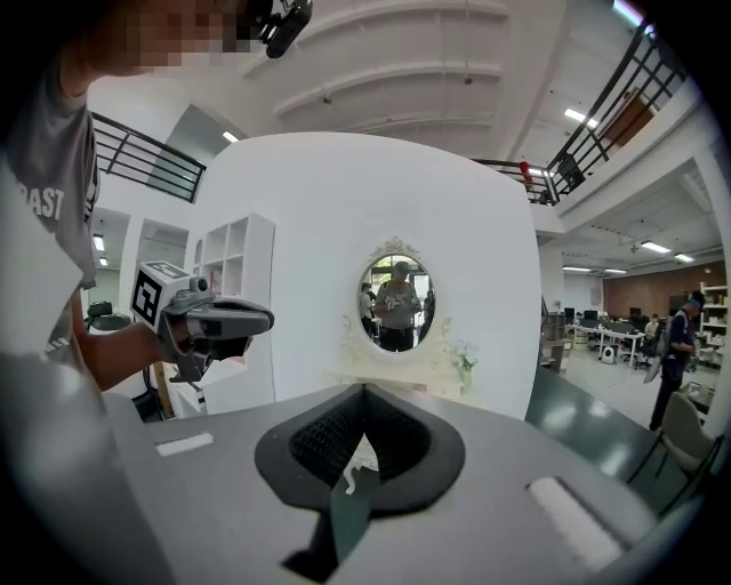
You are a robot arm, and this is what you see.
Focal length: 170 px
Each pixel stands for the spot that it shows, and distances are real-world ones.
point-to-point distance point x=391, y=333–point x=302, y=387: 81.7 centimetres
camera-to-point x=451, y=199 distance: 92.7 centimetres
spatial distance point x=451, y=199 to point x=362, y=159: 72.6 centimetres
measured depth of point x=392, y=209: 101.4 centimetres
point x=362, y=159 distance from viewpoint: 110.5 centimetres
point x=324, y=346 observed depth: 111.6 centimetres
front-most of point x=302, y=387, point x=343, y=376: Point x=343, y=376
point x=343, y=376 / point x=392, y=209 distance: 106.1 centimetres
